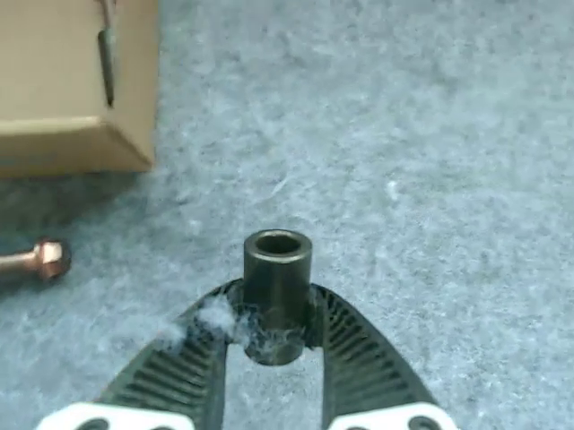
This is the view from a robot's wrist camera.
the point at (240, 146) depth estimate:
19.6 cm
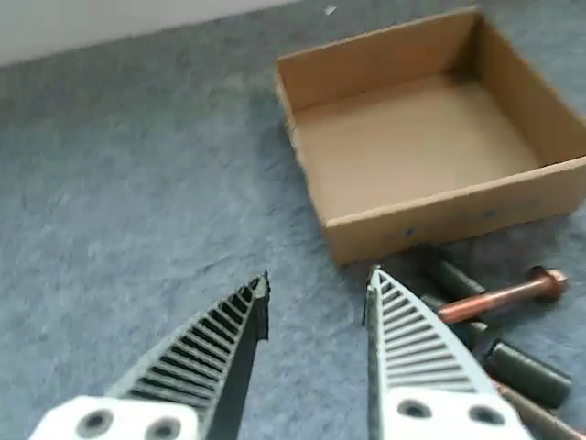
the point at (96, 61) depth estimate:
43.2 cm
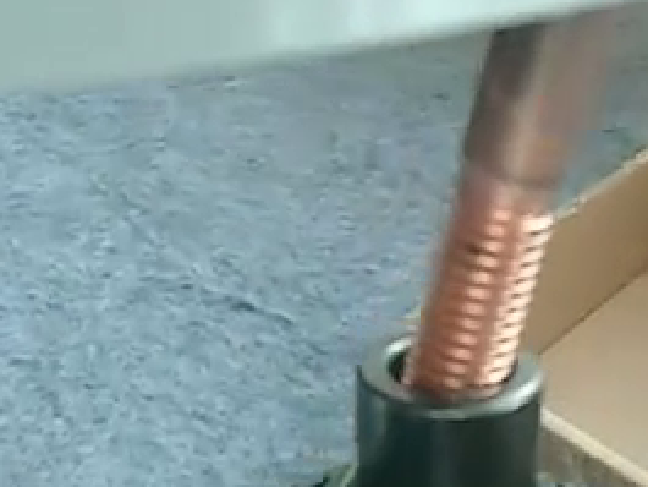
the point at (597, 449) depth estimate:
23.3 cm
